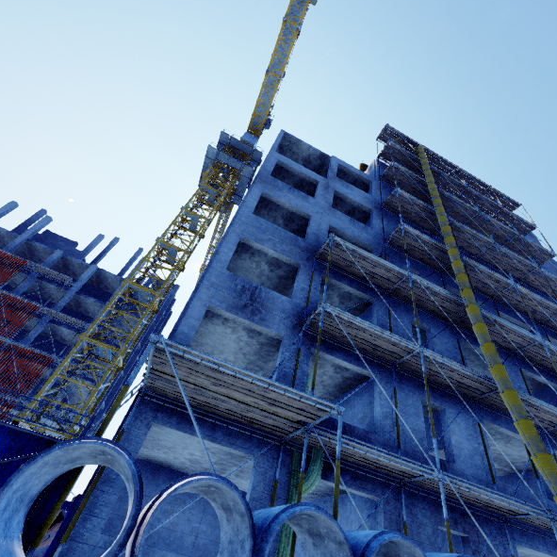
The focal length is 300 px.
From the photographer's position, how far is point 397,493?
29.1ft

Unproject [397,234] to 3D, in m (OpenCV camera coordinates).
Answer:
(6.64, -2.46, 16.81)

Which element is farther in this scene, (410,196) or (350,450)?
(410,196)

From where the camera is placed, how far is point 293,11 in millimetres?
35298

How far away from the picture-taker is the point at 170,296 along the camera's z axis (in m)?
46.7

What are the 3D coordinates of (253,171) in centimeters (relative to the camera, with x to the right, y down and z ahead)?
(-305, -1294, 3691)

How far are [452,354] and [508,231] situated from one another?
51.9 ft

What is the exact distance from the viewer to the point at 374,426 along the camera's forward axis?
10939 mm

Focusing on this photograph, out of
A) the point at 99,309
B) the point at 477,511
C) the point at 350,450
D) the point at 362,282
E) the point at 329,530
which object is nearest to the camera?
the point at 329,530

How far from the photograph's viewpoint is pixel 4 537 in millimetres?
2764

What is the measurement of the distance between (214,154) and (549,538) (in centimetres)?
3819

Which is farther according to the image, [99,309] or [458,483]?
[99,309]

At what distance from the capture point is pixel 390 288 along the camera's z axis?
14351 millimetres

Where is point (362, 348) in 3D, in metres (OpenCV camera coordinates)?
(3.21, 2.67, 11.39)

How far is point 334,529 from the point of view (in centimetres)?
351

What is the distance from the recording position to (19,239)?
34.5 meters

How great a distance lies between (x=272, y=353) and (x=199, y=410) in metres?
5.12

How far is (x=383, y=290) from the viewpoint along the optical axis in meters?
14.5

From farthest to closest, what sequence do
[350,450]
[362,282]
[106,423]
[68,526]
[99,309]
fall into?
[99,309] > [362,282] > [350,450] > [68,526] > [106,423]

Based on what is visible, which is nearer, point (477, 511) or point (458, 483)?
point (458, 483)

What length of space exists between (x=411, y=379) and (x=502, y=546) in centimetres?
547

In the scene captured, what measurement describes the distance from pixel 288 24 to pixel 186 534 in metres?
46.6

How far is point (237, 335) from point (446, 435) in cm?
885
